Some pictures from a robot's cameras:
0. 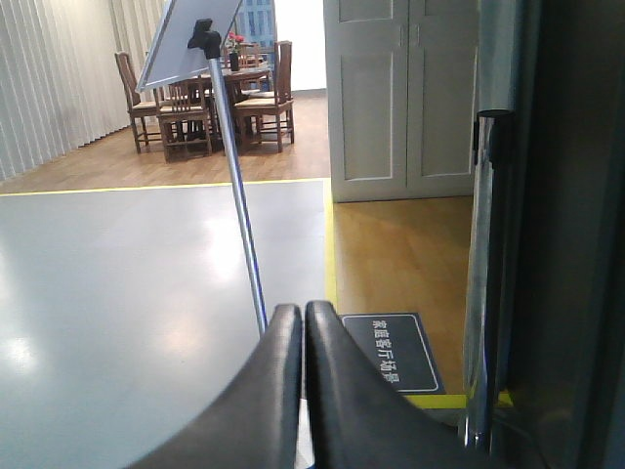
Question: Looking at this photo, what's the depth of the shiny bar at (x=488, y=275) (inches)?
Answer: 39.5 in.

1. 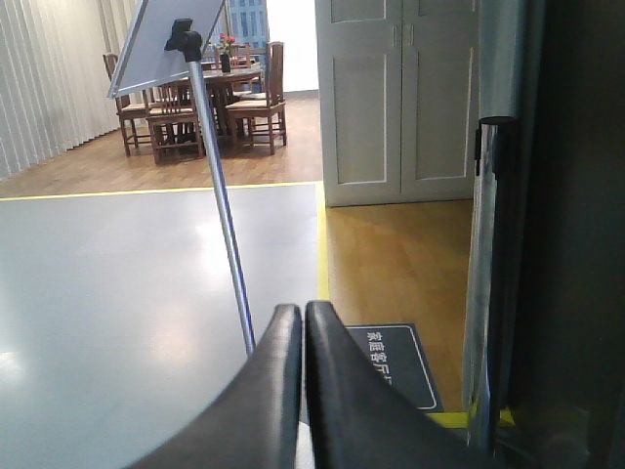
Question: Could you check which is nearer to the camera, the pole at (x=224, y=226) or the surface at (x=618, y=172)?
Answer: The surface at (x=618, y=172).

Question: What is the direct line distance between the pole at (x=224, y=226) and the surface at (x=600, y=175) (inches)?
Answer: 27.6 in.

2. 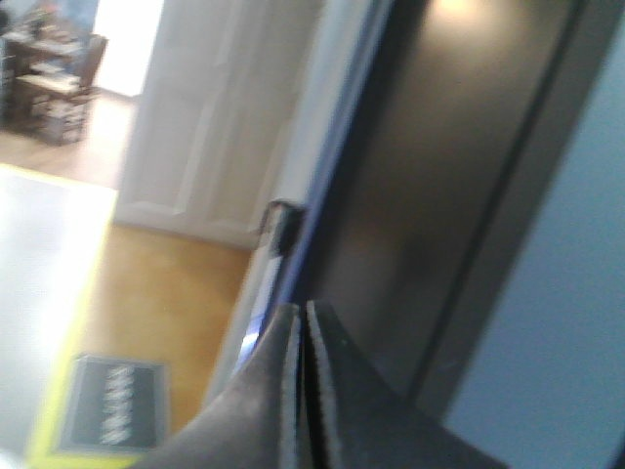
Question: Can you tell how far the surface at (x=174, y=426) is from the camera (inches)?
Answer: 59.6 in.

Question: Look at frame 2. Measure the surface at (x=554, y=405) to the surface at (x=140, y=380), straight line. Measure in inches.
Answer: 53.6 in.

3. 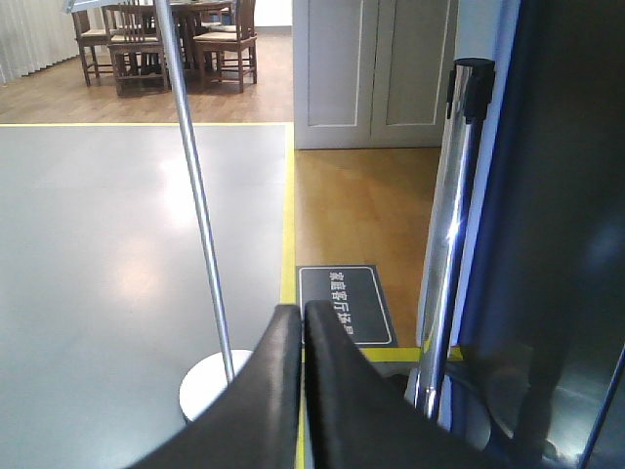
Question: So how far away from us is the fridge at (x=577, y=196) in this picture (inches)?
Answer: 31.5 in.

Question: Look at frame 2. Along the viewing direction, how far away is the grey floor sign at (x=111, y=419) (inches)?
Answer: 57.7 in.

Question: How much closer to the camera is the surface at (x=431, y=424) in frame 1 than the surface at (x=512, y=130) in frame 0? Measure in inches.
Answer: 32.8 in.

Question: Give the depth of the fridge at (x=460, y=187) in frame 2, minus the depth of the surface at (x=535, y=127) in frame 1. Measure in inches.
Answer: -12.1 in.

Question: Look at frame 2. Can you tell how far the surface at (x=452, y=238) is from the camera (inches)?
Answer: 28.6 in.

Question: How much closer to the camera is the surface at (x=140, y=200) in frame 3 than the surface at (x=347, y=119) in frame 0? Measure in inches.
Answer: 19.8 in.

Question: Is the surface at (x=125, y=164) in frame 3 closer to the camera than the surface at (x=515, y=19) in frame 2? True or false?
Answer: False.

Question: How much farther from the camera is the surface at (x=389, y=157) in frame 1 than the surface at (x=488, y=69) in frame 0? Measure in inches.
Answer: 73.0 in.

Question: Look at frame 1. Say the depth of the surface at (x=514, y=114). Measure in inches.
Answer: 40.1 in.

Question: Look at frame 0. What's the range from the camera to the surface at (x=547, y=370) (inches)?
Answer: 43.7 in.

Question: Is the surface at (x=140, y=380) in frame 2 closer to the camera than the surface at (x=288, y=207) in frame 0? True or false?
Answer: True.

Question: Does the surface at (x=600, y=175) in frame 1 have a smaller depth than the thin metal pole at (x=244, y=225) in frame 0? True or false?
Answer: True.

